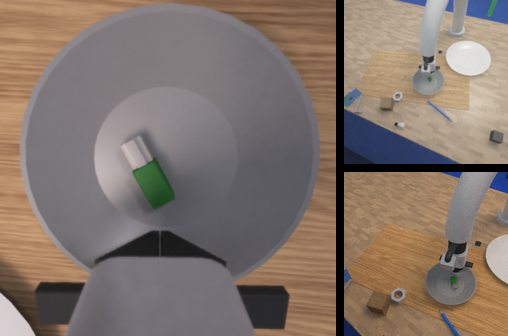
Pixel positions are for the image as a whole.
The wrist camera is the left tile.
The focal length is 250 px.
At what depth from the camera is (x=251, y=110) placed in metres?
0.131

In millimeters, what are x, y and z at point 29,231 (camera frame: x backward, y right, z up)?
(-158, -89, -41)

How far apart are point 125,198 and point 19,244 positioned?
0.261 ft

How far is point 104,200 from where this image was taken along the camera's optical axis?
14.8cm

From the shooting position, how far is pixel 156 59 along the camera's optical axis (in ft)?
0.405

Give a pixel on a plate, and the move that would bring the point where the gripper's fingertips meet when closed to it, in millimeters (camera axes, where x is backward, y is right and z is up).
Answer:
(187, 119), offset (5, 15, 68)

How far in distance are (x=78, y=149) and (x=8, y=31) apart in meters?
0.072

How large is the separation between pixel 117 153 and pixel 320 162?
115 mm

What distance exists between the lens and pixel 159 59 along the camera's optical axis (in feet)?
0.407

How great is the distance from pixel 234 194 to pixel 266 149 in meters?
0.030

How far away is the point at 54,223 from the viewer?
13.3cm

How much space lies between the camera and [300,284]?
169 millimetres

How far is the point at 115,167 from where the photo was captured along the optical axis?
144mm

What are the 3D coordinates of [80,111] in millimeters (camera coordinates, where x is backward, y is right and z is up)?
(-130, -46, 29)

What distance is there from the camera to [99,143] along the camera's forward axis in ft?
0.461

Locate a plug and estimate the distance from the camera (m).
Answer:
[148,172], 0.132 m
